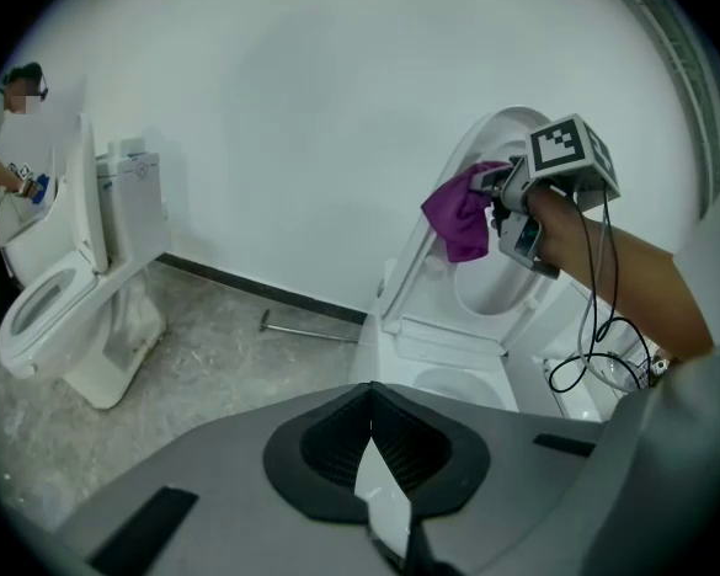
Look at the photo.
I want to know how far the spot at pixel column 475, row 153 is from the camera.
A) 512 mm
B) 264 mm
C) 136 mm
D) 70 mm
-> B)
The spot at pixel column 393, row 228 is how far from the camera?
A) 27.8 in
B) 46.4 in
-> A)
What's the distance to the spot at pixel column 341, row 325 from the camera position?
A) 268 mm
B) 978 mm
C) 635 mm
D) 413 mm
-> B)
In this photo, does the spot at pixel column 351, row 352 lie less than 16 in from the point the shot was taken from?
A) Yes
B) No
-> B)
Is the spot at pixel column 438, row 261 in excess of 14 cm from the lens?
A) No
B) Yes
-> B)
